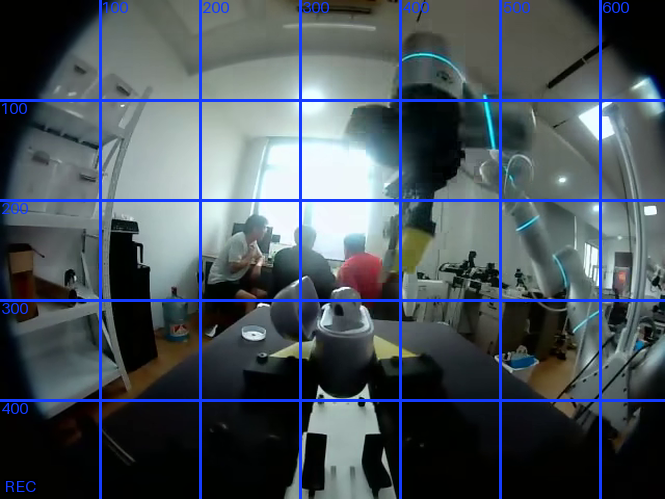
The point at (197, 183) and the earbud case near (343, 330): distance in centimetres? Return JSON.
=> {"answer_cm": 256.0}
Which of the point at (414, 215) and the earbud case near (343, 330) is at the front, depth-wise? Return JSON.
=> {"answer": "earbud case near (343, 330)"}
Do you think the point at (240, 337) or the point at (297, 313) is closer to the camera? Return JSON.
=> {"answer": "point at (297, 313)"}
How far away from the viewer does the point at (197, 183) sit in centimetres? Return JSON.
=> {"answer_cm": 192.9}
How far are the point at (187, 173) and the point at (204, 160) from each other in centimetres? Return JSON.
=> {"answer_cm": 31.7}
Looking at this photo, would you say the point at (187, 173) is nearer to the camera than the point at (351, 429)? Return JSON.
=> {"answer": false}
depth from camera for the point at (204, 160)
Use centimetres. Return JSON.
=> {"answer_cm": 194.4}
